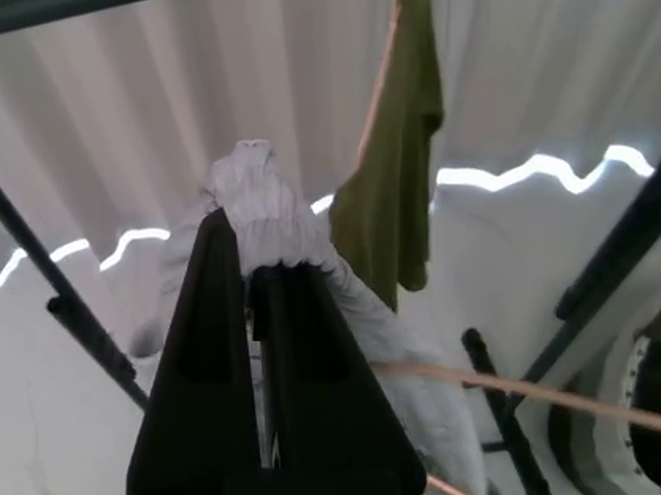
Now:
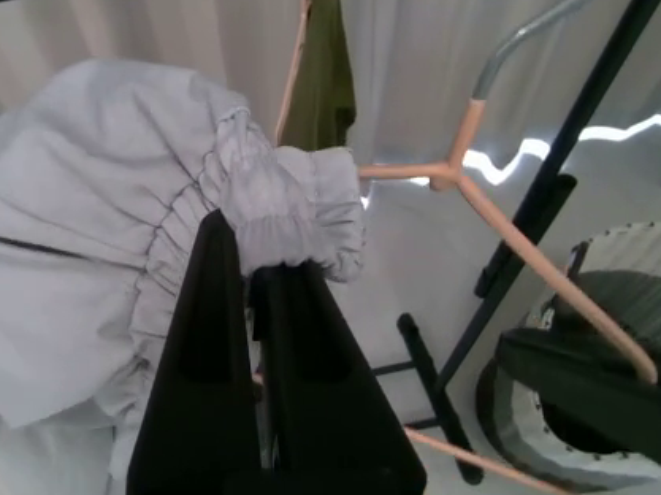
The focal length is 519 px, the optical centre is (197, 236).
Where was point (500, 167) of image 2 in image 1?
[581, 175]
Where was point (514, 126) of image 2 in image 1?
[601, 130]
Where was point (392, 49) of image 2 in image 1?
[468, 50]
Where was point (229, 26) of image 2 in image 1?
[294, 26]
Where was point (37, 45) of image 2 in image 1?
[101, 47]
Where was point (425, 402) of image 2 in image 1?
[491, 424]
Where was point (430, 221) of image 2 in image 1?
[502, 231]
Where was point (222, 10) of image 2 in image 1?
[289, 10]
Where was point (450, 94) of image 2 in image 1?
[530, 97]
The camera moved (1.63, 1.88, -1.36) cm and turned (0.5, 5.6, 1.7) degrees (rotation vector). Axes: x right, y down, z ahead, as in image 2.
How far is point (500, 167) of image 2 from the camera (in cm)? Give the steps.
Match in image 1: (581, 175)
Lens distortion: small
Without the rotation = (581, 175) rotated by (-0.5, -5.6, -1.7) degrees = (506, 173)
Disparity in x = 506 - 500 = 6 px, too small to triangulate
Depth: about 157.3 cm
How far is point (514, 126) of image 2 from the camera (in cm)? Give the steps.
Match in image 1: (601, 130)
Lens distortion: small
Without the rotation = (601, 130) rotated by (-0.5, -5.6, -1.7) degrees = (522, 131)
Disparity in x = 522 - 514 = 8 px, too small to triangulate
Depth: about 144.9 cm
